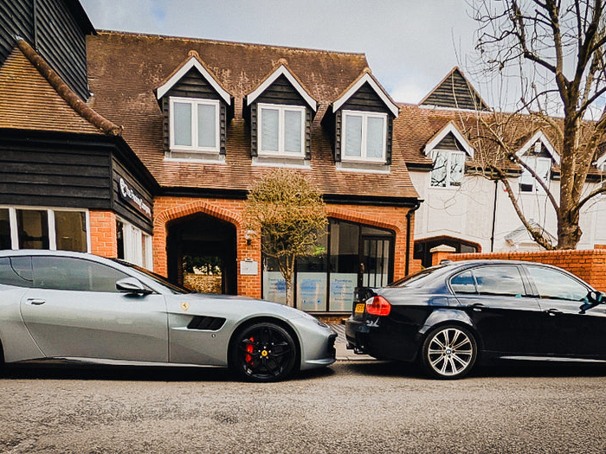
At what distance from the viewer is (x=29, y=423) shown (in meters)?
2.37

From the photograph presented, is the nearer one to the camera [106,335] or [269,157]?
[106,335]

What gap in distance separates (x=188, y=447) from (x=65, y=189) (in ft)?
18.0

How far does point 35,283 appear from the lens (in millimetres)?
3441

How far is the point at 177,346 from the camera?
3516mm

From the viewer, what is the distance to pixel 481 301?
423cm

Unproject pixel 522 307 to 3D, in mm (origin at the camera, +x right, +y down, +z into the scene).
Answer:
(2634, 973, 4250)

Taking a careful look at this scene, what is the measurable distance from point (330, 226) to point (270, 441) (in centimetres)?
785

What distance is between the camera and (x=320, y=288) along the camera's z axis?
32.3ft

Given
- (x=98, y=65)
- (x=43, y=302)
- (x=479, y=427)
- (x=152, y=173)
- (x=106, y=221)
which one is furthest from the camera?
(x=98, y=65)

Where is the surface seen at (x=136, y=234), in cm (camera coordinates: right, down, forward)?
(-381, 18, 741)

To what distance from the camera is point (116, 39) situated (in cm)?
1225

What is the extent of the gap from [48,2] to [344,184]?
29.6 ft

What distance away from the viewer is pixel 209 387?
3.38m

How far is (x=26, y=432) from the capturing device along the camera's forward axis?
7.34 ft

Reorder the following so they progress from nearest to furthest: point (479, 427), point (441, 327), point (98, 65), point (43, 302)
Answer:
point (479, 427) → point (43, 302) → point (441, 327) → point (98, 65)

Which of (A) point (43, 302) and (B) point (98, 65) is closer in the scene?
(A) point (43, 302)

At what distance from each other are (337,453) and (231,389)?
1.49 meters

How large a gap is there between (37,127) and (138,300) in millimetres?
4323

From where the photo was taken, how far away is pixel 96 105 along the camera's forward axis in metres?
10.00

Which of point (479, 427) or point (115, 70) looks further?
point (115, 70)

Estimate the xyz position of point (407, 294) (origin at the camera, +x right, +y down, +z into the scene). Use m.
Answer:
(1.26, 0.83, 4.20)

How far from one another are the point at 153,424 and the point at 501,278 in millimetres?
4229
